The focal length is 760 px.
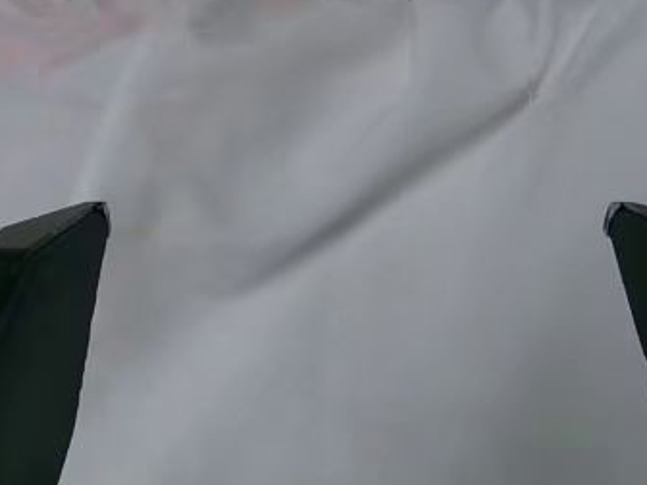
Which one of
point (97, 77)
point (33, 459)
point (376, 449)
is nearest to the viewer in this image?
point (33, 459)

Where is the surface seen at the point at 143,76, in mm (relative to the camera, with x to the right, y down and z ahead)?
(-58, -54, 239)

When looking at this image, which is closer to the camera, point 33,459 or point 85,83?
point 33,459

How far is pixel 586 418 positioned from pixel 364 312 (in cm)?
5.8

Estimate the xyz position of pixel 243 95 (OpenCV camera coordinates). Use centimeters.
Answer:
(-2.5, -4.6, 23.3)

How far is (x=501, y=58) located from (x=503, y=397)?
0.106 meters

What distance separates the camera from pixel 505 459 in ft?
0.576

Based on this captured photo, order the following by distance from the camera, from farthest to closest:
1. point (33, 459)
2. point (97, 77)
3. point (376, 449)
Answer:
1. point (97, 77)
2. point (376, 449)
3. point (33, 459)

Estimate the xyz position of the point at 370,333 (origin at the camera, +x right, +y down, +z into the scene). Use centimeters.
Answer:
(1.2, 2.3, 19.6)

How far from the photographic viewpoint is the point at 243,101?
23.3 cm

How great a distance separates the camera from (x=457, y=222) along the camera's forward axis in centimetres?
20.7

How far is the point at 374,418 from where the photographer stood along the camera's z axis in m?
0.185

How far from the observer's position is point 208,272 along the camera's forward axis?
0.693 feet

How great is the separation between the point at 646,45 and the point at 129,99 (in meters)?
0.157

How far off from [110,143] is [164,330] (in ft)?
0.209

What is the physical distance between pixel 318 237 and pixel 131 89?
81 millimetres

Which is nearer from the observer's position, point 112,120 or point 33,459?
point 33,459

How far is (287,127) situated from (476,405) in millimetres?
99

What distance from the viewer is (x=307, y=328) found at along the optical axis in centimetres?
20.0

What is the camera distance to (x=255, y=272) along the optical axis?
0.688 feet

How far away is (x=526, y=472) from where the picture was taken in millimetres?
173

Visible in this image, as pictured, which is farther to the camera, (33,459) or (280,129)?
(280,129)

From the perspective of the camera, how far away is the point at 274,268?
0.687ft
